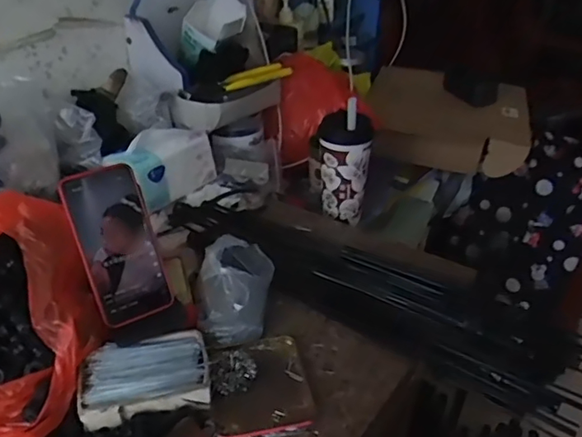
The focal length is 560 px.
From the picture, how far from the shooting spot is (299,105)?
1.033 metres

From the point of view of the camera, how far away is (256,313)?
26.02 inches

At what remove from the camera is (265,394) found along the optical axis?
0.585 meters

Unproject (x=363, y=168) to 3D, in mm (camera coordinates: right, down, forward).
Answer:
(115, -79, 886)

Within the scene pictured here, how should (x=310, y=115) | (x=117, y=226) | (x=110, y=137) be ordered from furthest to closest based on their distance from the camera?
(x=310, y=115) > (x=110, y=137) > (x=117, y=226)

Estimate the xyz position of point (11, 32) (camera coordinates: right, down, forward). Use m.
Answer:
(-0.403, -0.267, 0.802)

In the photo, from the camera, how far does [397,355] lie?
0.620m

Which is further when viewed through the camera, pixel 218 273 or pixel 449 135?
pixel 449 135

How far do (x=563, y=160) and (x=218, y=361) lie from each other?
112.0cm

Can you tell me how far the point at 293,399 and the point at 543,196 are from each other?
1014mm

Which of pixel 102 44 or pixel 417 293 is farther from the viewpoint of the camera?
pixel 102 44

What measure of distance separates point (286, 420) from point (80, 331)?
0.224m

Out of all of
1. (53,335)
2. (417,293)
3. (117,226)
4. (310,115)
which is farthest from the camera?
(310,115)

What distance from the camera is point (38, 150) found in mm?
754

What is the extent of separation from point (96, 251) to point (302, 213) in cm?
37.2

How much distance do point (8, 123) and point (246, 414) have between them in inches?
18.88

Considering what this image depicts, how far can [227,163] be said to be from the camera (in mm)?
899

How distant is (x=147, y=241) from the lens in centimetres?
60.5

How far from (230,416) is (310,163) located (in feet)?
1.868

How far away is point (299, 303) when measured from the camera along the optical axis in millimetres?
693

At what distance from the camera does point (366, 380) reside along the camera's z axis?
1.967ft

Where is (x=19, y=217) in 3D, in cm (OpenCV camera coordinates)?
(-28.3, -0.1, 58.2)

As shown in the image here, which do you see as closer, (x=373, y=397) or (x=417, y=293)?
(x=373, y=397)
